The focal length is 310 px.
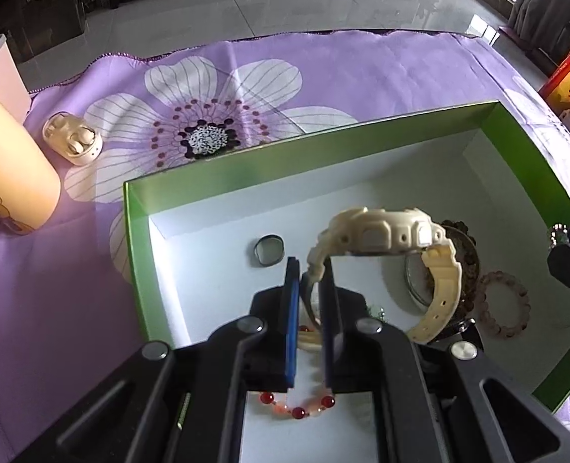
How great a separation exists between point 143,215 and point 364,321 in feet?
0.417

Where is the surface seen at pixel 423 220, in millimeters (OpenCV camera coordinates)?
(51, -3, 105)

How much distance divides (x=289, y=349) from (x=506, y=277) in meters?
0.213

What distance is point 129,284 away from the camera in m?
0.187

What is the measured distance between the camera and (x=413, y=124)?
178 millimetres

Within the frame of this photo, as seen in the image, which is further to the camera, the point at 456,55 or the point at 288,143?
the point at 456,55

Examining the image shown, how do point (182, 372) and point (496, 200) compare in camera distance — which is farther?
point (496, 200)

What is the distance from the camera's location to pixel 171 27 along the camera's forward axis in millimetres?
1025

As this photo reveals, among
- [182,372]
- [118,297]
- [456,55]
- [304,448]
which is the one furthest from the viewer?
[456,55]

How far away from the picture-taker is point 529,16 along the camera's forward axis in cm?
117.1

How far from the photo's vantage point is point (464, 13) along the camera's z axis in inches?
55.47

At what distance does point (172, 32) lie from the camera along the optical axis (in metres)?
1.005

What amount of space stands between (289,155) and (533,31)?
2.365 meters

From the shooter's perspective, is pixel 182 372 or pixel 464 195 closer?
pixel 182 372

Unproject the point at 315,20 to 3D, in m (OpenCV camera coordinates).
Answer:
(0.120, -0.913, 1.107)

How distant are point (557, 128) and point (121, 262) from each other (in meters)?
0.547

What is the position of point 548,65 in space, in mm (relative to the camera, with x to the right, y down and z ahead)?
(1623, -951, 1153)

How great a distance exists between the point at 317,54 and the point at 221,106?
13.5 centimetres

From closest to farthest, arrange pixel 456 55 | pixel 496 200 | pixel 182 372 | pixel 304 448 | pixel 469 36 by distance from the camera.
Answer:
pixel 182 372, pixel 304 448, pixel 496 200, pixel 456 55, pixel 469 36

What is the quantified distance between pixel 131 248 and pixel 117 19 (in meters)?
1.553

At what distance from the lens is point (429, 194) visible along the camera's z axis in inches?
9.09

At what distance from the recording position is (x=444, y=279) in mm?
123

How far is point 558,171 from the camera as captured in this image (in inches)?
10.31
